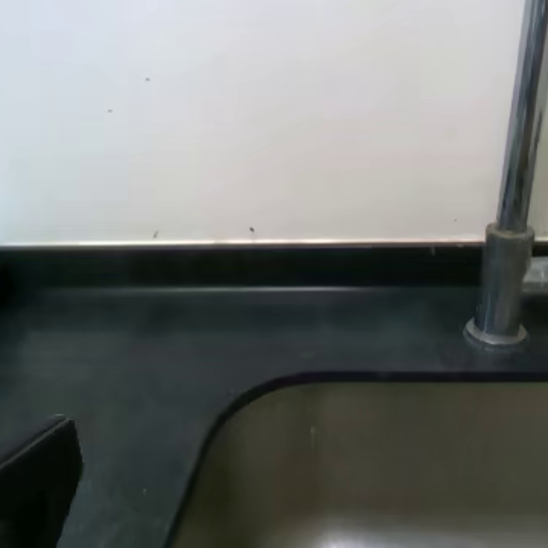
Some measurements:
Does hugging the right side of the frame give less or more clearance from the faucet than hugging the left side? less
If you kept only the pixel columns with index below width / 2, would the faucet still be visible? no
